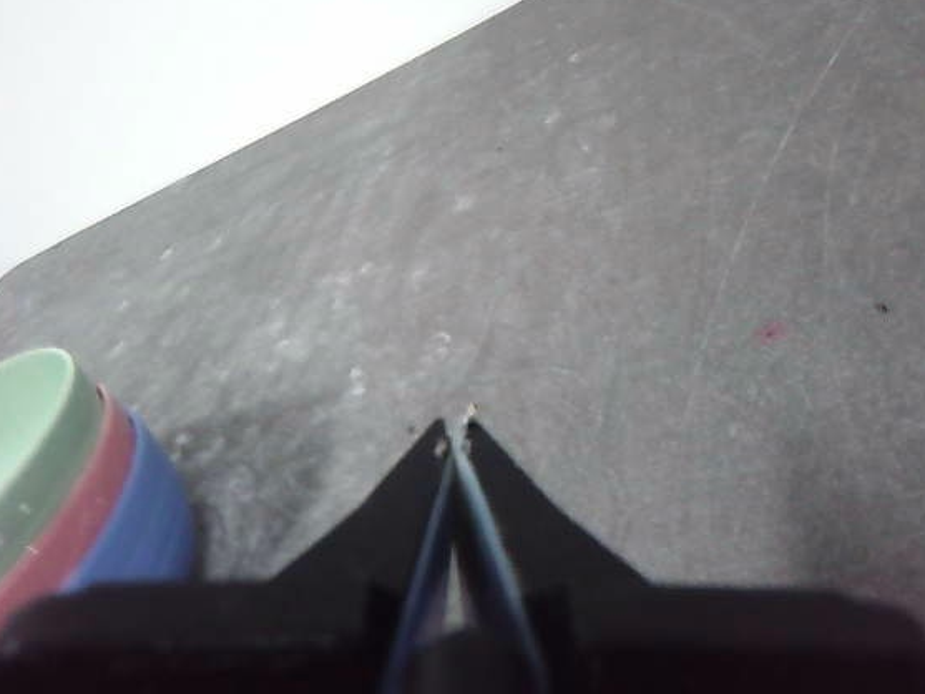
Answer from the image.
For the TCP to aim directly at the green bowl at (4,444), the required in-plane correction is 212 millimeters to the left and 122 millimeters down.
For the TCP to aim directly at the blue bowl at (145,543), the required in-plane correction is 124 millimeters to the left and 131 millimeters down.
The camera is separated from the blue bowl at (145,543) by 302 millimeters.
